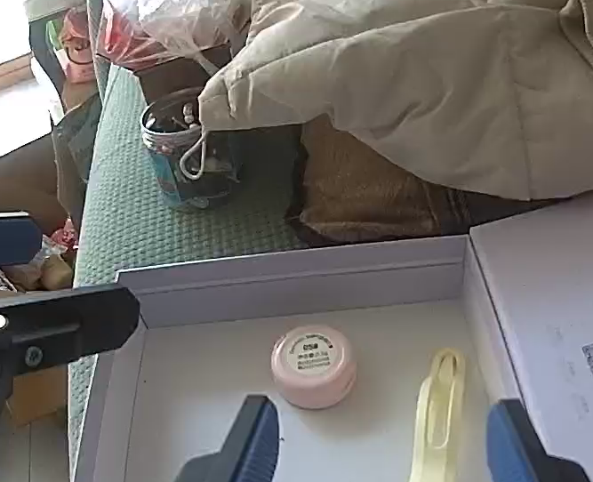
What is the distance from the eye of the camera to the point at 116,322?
0.141 meters

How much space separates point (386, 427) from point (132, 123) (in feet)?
1.489

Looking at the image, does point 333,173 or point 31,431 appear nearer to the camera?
point 333,173

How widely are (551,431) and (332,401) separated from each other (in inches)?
5.10

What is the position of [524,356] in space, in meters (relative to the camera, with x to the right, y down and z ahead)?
(0.110, 0.056, 0.245)

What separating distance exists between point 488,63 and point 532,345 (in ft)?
0.502

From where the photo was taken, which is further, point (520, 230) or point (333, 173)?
point (333, 173)

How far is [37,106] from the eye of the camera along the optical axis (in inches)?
66.39

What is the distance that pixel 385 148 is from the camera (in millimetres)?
328

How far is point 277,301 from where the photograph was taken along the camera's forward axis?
35.2 centimetres

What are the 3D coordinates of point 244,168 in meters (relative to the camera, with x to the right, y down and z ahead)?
(-0.047, -0.065, 0.487)

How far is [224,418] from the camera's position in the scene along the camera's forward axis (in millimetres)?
312

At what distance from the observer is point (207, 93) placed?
0.338m

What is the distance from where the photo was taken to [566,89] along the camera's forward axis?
0.268m

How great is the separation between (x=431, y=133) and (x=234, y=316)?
0.173 meters

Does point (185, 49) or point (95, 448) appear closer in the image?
point (95, 448)

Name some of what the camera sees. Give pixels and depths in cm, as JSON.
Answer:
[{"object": "pale yellow hair clip", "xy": [440, 434], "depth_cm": 25.1}, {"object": "round pink case", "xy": [314, 365], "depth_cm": 30.5}, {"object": "open white box", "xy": [118, 416], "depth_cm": 30.0}]

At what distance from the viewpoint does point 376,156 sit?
1.266 feet
